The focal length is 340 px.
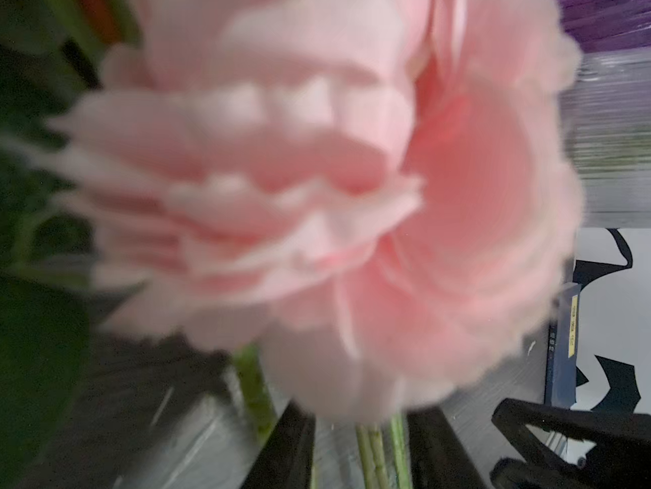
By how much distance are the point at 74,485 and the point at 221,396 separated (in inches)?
1.35

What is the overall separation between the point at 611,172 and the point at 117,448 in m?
0.19

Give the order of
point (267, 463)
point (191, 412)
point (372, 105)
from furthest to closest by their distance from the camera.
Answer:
point (191, 412) → point (267, 463) → point (372, 105)

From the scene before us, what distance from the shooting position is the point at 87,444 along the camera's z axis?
0.09 m

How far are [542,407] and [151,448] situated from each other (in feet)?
0.58

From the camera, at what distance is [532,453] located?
17.7 centimetres

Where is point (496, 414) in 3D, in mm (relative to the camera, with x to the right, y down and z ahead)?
(93, 85, 180)

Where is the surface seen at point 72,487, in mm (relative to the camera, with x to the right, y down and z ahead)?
(-55, 49, 85)

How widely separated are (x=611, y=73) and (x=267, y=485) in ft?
0.59

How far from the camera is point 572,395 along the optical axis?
1.783 ft

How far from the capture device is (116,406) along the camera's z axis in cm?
8.9

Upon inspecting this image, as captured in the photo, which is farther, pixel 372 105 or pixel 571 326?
pixel 571 326

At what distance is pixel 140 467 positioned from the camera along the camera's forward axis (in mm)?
94

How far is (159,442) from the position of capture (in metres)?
0.10

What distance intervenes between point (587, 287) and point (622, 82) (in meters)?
0.66

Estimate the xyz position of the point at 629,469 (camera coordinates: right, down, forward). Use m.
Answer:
(0.150, 0.104, 0.161)

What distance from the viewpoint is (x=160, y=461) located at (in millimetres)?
97

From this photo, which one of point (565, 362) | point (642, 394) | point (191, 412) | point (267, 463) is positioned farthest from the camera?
point (642, 394)

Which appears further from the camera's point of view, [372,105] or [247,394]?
[247,394]

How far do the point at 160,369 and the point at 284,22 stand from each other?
0.09 metres

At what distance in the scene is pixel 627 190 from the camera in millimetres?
133

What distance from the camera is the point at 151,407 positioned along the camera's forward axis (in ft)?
0.31

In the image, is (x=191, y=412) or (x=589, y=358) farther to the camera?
(x=589, y=358)
